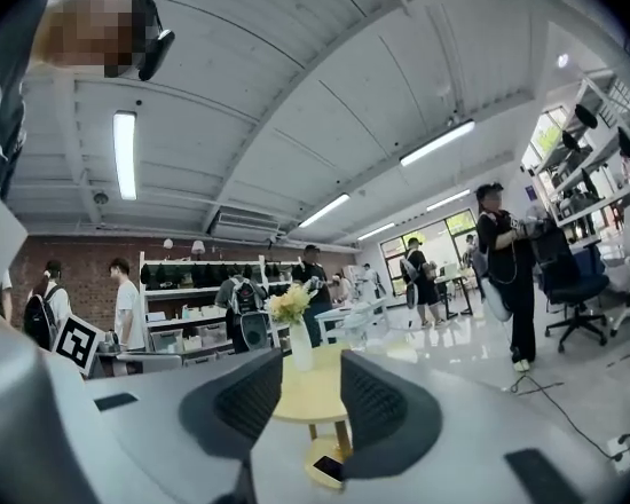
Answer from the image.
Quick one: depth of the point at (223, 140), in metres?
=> 1.745 m
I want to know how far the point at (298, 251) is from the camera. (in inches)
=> 188.8 in
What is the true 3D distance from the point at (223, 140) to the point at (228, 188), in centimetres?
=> 69.0 cm
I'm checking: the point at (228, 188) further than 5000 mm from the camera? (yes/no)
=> no
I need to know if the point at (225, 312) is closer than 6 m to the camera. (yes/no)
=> yes
